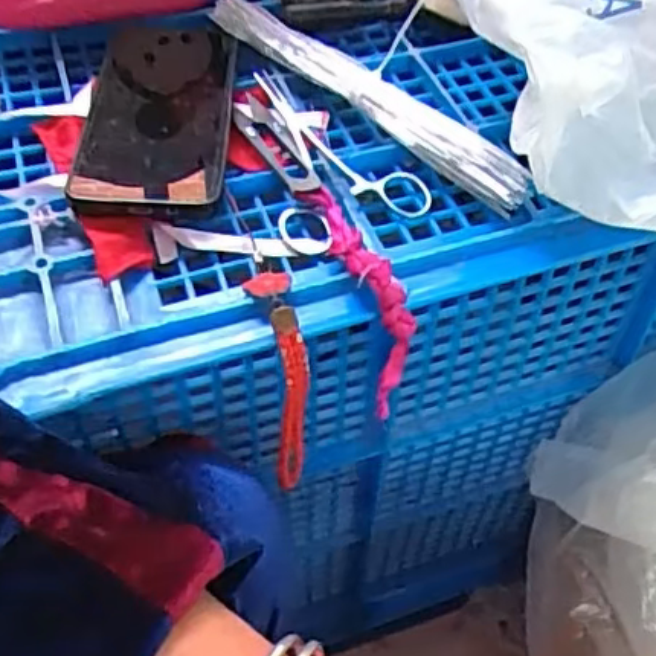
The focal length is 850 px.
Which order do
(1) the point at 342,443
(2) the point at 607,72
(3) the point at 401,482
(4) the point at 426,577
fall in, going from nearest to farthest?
(2) the point at 607,72
(1) the point at 342,443
(3) the point at 401,482
(4) the point at 426,577

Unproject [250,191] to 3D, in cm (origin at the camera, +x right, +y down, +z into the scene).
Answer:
(-4.3, -7.6, 46.8)

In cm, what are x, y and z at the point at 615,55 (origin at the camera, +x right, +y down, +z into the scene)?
(14.5, -13.7, 41.8)

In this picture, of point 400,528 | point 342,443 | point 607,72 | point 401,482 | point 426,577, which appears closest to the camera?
point 607,72

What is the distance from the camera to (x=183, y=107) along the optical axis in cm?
66.2

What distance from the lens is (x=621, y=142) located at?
0.437 meters

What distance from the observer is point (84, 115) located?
1.595ft

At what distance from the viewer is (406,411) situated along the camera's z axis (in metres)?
0.533

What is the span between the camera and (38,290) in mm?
415

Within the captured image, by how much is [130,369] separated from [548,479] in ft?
0.945

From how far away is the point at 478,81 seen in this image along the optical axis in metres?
0.550

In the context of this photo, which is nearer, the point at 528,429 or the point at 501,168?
the point at 501,168

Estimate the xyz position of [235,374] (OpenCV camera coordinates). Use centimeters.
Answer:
(-4.8, 2.4, 44.3)

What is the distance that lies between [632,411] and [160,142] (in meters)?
0.410

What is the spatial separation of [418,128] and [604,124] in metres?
0.104

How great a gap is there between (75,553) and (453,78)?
0.392 m

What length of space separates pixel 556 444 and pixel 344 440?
0.461 ft

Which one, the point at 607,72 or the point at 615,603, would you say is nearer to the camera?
the point at 607,72

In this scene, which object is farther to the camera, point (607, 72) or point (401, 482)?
point (401, 482)

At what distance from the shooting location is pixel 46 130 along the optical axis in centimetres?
48.4

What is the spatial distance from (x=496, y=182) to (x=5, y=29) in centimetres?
32.0

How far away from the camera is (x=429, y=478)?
62.3 cm

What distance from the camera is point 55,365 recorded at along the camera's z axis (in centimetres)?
39.4
